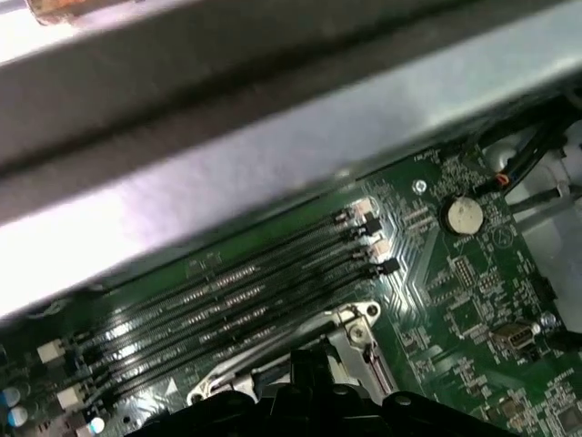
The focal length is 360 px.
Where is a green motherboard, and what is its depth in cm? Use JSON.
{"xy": [128, 348], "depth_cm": 16.5}
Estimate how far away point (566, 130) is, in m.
0.214
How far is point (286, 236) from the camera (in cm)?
17.8
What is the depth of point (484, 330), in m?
0.189
